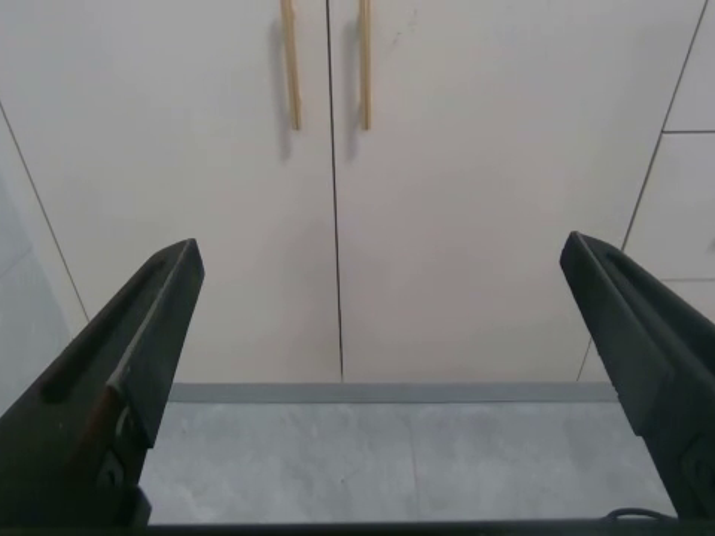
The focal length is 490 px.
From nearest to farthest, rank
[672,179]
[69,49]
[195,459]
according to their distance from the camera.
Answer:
1. [69,49]
2. [672,179]
3. [195,459]

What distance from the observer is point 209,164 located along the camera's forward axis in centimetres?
57.5

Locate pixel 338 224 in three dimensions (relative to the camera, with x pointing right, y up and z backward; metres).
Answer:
(-0.025, 0.057, -0.629)

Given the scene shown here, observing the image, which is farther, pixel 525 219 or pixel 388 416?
pixel 388 416

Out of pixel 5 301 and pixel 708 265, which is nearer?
pixel 5 301

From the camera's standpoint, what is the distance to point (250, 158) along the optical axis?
0.573m

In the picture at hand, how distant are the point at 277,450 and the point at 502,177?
1.868ft

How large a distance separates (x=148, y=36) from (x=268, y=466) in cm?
64.9

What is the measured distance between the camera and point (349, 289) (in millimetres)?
691

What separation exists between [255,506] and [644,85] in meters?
0.774

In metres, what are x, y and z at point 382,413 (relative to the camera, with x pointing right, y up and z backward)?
(0.043, -0.261, -0.872)

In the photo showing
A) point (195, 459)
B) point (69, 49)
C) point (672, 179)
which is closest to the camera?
point (69, 49)

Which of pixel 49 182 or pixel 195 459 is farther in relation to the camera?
pixel 195 459

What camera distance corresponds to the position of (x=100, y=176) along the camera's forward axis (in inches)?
22.72

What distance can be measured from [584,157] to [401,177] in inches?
8.62

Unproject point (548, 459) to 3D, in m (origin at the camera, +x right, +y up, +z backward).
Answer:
(0.320, -0.321, -0.815)

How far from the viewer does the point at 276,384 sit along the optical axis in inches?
33.31

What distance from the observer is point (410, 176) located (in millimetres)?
592

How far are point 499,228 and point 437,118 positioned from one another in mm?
174

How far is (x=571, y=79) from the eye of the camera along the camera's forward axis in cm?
53.2

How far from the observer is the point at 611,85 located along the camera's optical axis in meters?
0.536

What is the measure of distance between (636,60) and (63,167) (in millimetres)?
657

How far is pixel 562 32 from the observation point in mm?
504
